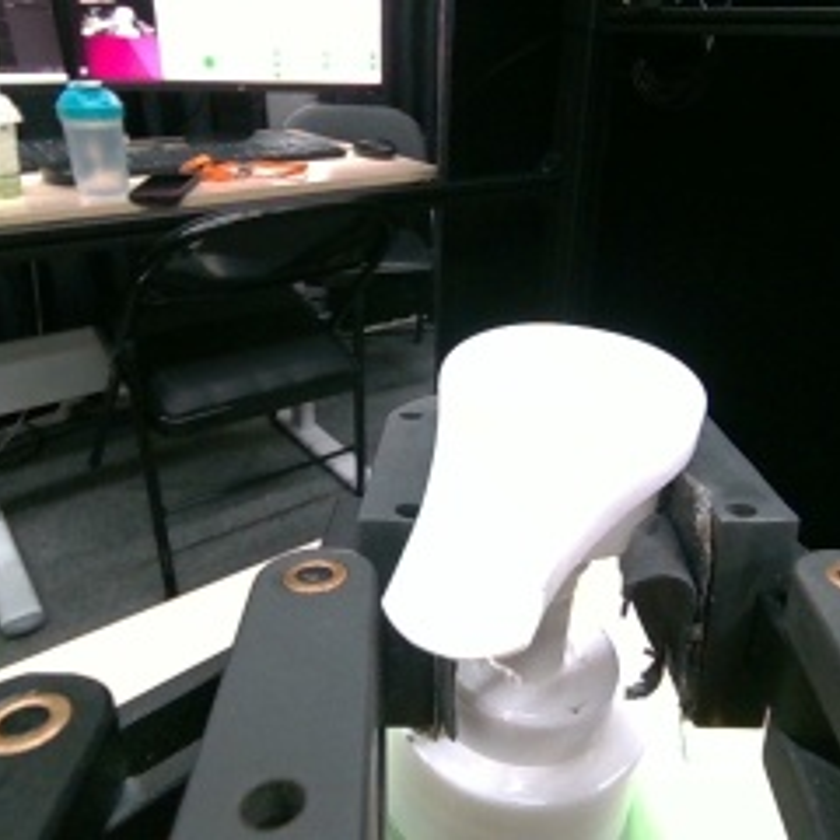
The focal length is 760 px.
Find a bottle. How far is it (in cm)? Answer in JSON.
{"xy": [92, 113], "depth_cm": 110.9}
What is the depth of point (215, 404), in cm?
128.3
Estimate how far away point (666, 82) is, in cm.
134.1
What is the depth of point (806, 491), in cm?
135.8
